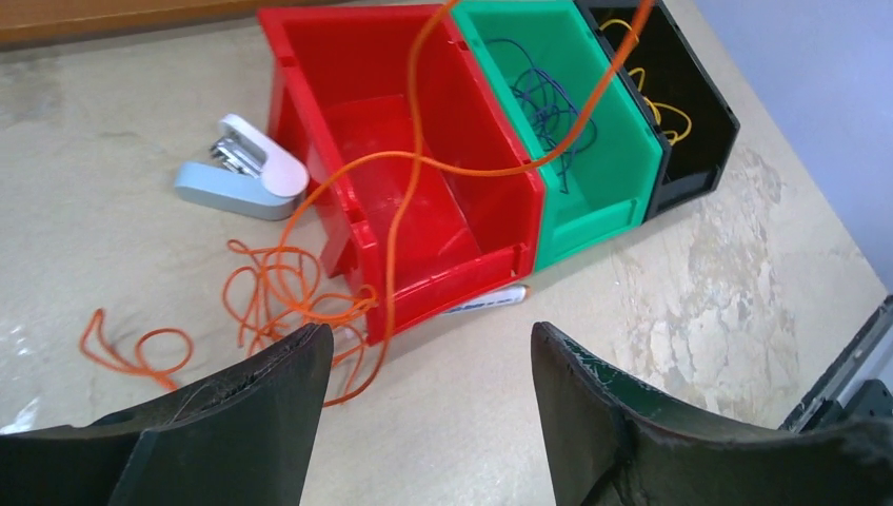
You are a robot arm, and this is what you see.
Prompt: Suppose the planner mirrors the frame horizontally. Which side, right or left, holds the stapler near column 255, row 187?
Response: Right

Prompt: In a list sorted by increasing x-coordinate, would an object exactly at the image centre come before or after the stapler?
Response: After

